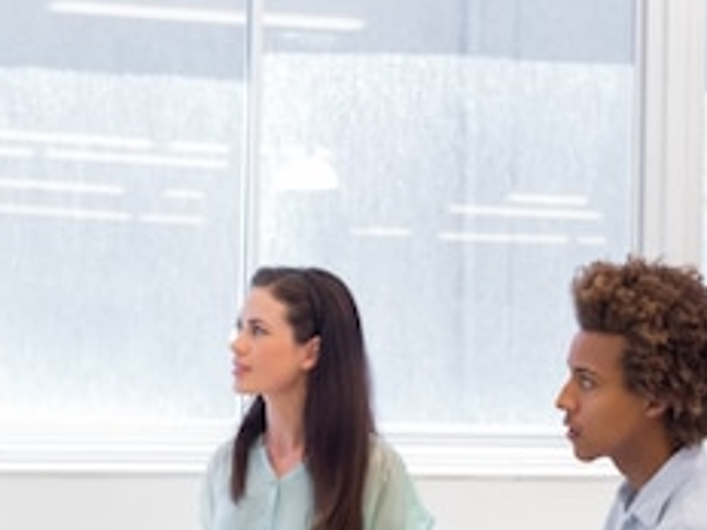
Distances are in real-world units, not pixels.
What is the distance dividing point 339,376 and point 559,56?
133cm

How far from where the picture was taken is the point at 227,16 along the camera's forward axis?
435 cm

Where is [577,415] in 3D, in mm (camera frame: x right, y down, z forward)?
(297, 201, 2803)

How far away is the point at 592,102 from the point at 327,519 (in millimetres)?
1542

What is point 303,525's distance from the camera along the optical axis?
133 inches

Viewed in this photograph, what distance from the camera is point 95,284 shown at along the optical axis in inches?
167

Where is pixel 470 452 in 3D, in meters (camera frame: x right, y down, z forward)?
(0.25, 0.40, 4.44)

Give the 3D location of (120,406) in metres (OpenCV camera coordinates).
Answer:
(-0.48, 0.29, 4.26)

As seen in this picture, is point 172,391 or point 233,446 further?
point 172,391

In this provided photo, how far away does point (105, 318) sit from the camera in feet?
14.0

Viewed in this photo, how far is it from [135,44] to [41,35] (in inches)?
7.7

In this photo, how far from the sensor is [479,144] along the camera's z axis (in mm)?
4491

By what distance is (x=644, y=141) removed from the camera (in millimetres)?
4574

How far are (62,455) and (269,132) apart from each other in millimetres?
800

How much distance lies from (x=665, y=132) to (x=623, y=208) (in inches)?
7.4

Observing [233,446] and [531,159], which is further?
[531,159]

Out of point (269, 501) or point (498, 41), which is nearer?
point (269, 501)

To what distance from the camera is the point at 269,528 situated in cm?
341

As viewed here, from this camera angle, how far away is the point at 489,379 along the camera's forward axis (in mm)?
4483

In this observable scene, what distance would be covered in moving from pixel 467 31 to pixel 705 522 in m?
2.04

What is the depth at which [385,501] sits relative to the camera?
3.40 m
